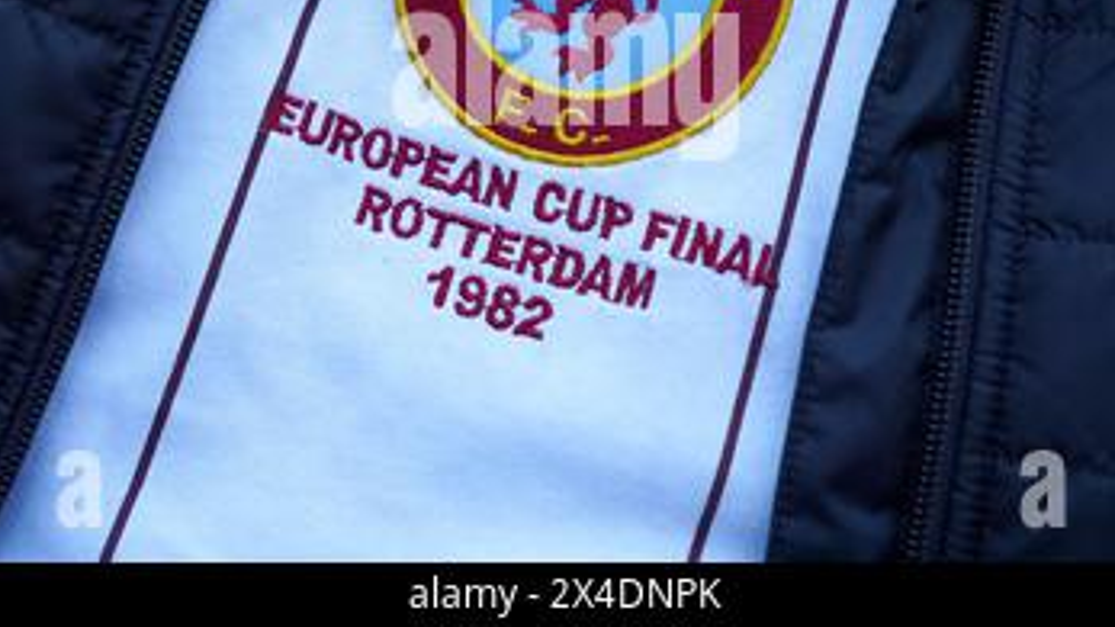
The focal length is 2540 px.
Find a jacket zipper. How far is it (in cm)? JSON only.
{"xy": [978, 155], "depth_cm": 47.3}
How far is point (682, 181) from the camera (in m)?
0.479
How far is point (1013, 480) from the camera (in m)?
0.464
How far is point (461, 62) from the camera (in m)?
0.481
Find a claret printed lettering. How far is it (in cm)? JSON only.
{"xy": [515, 229], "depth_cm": 47.5}
